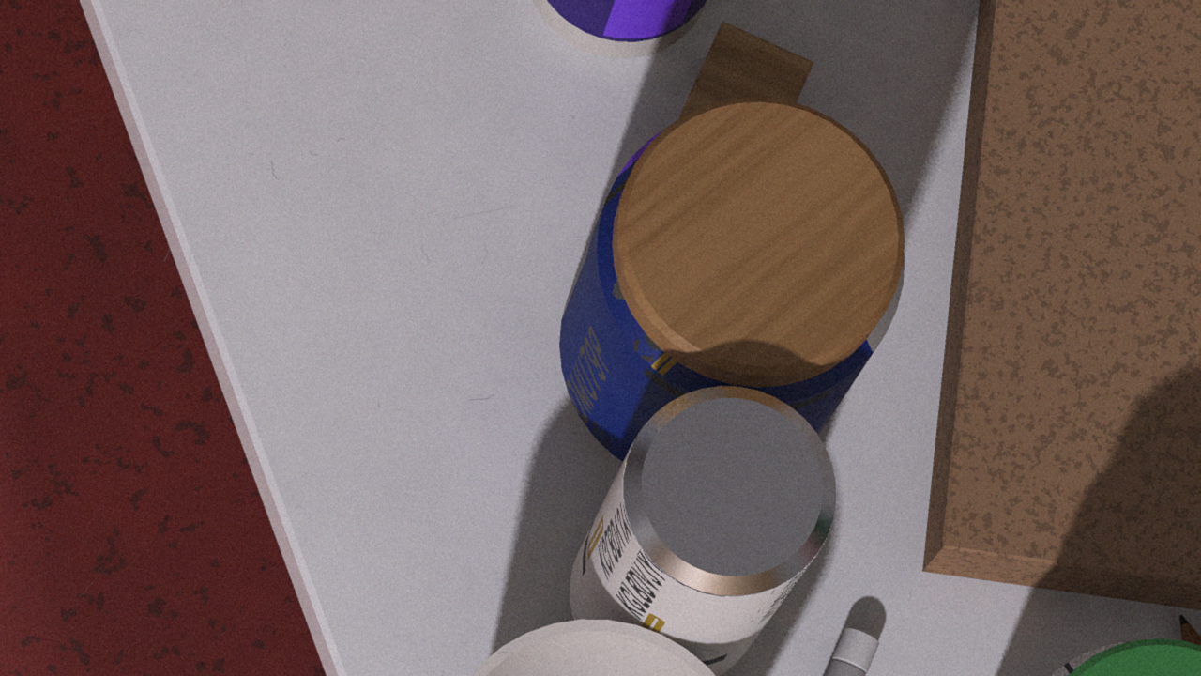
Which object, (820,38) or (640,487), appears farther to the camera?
(820,38)

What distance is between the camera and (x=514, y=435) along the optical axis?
126.8 centimetres

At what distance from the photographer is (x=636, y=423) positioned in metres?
1.23

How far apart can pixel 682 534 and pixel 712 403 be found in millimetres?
34

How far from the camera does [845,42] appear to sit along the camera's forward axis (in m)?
1.31

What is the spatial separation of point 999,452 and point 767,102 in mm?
135

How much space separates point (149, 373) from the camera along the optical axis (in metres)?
1.89

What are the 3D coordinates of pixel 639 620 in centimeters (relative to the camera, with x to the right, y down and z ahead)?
(1.0, 7.2, 118.4)

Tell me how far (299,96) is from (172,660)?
0.61 m

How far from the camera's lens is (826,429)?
1.28 m

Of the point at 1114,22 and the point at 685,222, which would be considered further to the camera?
the point at 1114,22

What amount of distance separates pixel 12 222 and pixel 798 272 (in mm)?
793

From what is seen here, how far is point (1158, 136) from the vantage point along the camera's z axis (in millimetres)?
1279

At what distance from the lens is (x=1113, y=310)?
1264 mm

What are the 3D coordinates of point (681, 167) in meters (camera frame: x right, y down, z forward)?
(0.021, -0.043, 1.168)

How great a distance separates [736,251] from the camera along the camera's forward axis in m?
1.16

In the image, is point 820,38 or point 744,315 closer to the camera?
point 744,315

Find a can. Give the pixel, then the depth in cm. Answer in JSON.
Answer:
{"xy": [708, 523], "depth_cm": 112.9}
